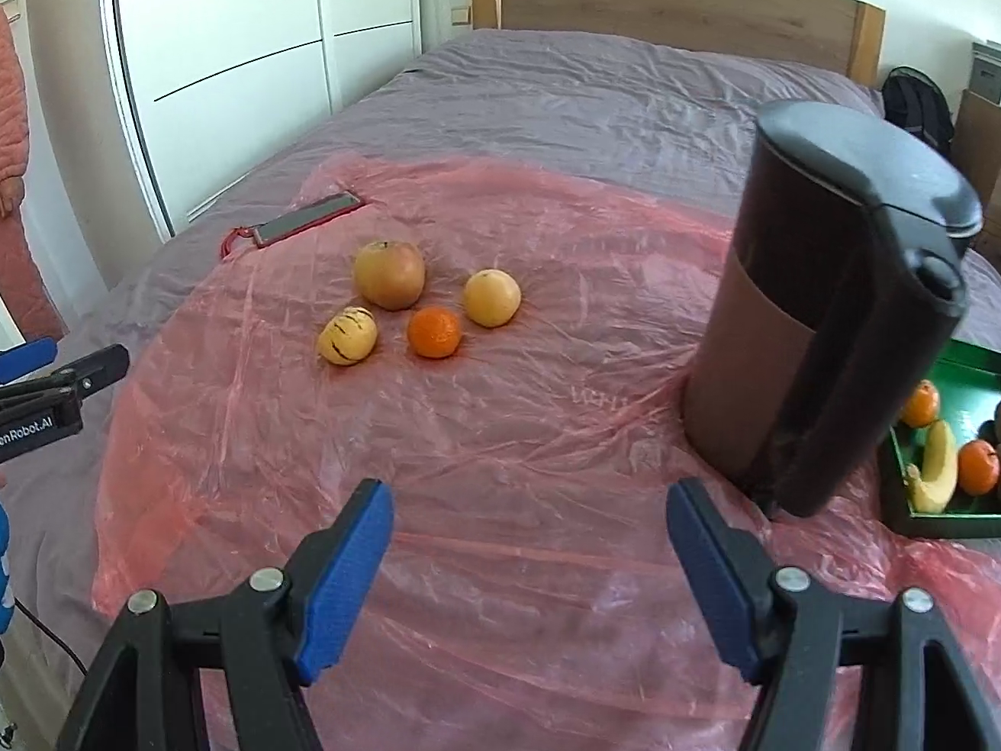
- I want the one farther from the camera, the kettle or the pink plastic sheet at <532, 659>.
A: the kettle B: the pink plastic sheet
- B
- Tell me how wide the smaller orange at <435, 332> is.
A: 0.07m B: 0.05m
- B
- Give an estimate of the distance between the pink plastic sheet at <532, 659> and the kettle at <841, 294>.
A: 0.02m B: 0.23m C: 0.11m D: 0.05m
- B
